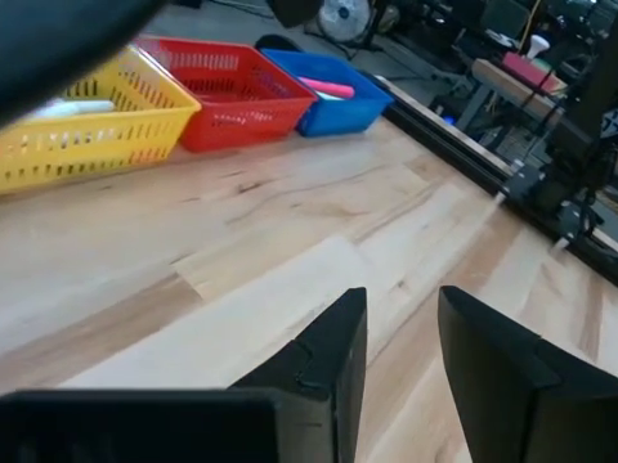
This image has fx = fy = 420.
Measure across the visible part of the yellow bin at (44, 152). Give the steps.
Real size ≈ 13.5 cm
Edges: (9, 191), (178, 83)
Size in the image = √((178 − 9)² + (191 − 83)²) = 201 px
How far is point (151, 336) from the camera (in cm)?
22.7
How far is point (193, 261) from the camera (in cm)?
27.9
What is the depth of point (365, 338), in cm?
9.0
